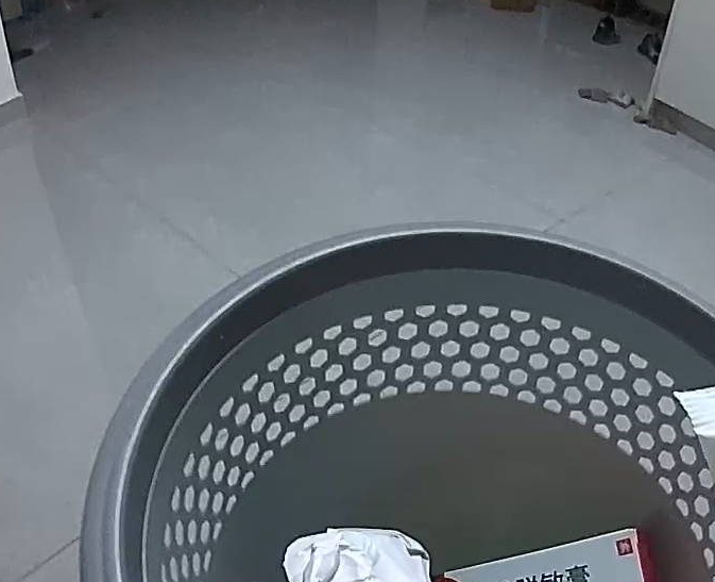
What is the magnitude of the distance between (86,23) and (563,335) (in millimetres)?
3359

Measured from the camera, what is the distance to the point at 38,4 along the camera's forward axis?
3.309 m

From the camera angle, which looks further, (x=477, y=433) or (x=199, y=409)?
(x=477, y=433)

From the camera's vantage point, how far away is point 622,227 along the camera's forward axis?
5.334 ft

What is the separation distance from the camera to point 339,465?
1.003 feet

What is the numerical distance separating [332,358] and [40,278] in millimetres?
1319

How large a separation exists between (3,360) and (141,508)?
120.8 centimetres

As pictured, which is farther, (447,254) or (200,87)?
(200,87)

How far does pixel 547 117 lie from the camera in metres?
2.116

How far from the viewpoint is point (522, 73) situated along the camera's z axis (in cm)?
242.5

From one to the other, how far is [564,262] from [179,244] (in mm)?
1305

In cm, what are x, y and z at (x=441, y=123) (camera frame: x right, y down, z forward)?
(25.7, -53.1, 199.7)

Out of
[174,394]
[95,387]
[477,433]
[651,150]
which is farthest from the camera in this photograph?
[651,150]

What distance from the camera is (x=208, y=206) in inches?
62.76

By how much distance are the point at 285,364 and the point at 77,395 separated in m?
1.003

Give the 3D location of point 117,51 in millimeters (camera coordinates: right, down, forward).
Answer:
(-1006, -1075, 2559)

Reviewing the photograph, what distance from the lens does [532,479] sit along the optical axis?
1.032 ft

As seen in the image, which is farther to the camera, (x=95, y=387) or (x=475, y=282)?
(x=95, y=387)

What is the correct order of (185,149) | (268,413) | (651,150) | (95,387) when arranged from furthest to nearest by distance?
(651,150)
(185,149)
(95,387)
(268,413)

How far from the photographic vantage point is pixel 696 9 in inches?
73.83

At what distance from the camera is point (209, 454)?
237mm

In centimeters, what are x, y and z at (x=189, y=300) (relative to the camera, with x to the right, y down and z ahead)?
(-34.6, 1.2, 132.7)

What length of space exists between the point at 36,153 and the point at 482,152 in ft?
4.445
